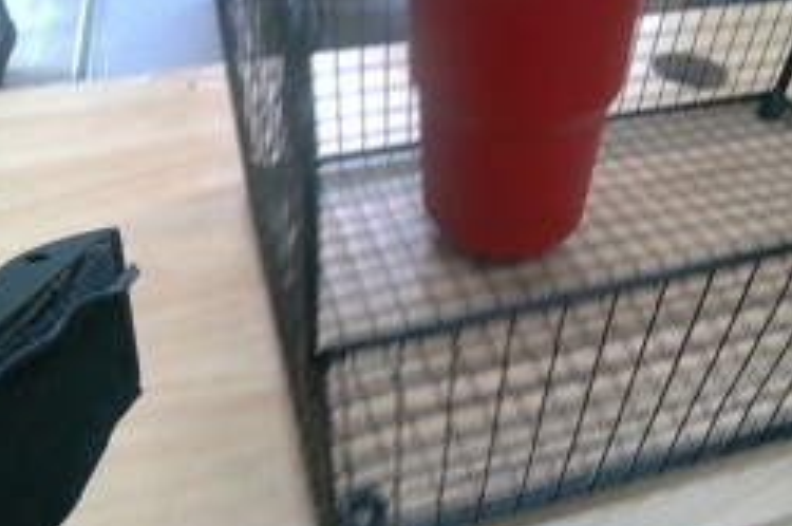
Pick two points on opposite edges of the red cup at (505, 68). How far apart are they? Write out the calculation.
True span ≈ 7.4 cm
Endpoints: (413, 68), (625, 68)
Span in the image = 625 − 413 = 212 px
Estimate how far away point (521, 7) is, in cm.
21.0
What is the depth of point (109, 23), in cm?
190.7
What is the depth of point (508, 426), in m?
0.242
